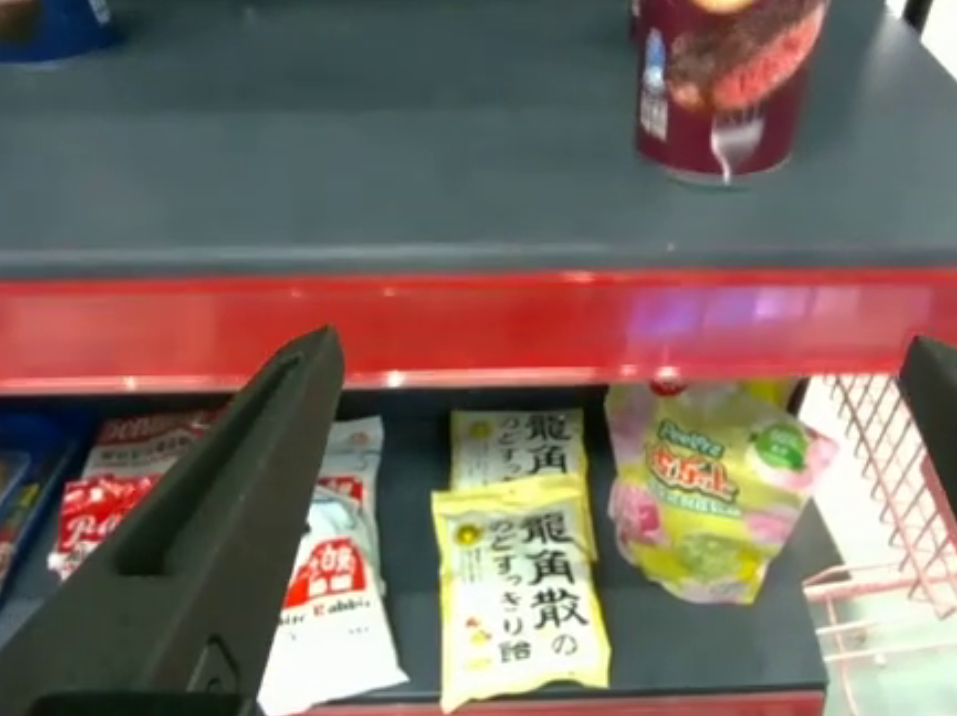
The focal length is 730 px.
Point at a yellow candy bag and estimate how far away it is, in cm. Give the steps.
Pixel: (522, 619)
Endpoints: (443, 600), (590, 580)
Span in pixels = √((590 − 443)² + (600 − 580)²) = 148 px
Real span ≈ 11.4 cm
Depth = focal length × real span ÷ span in pixels = 730 × 11.4 ÷ 148 = 56.2 cm
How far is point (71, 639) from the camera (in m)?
0.071
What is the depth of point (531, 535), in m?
0.594
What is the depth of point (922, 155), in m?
0.292
